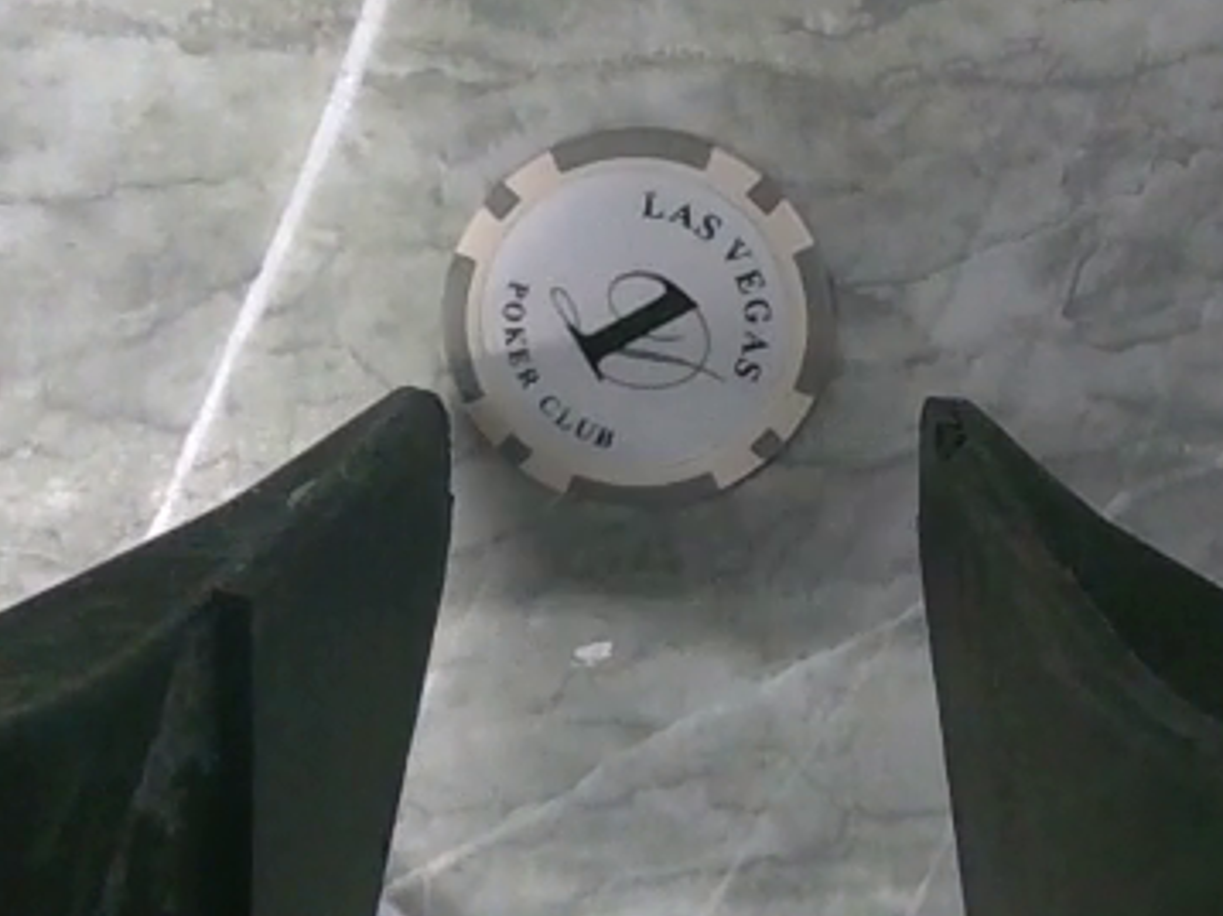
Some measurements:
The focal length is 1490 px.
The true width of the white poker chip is 40mm.
